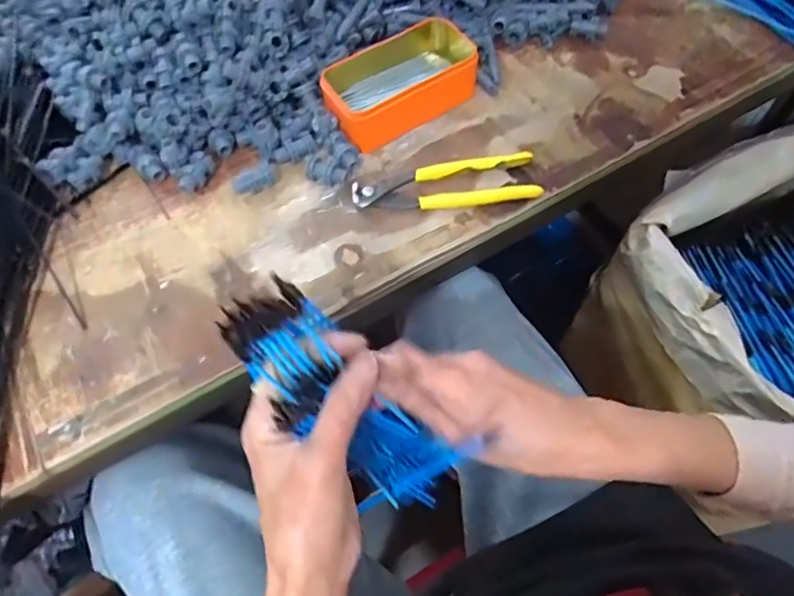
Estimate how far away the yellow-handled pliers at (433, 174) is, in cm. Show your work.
Edge pixels: (351, 186), (531, 160)
Real size parallel to the image plane ≈ 16.6 cm
Size in pixels = √((531 − 351)² + (186 − 160)²) = 182 px
Focal length ≈ 540 px
Depth = focal length × real size ÷ size in pixels = 540 × 16.6 ÷ 182 = 49.3 cm
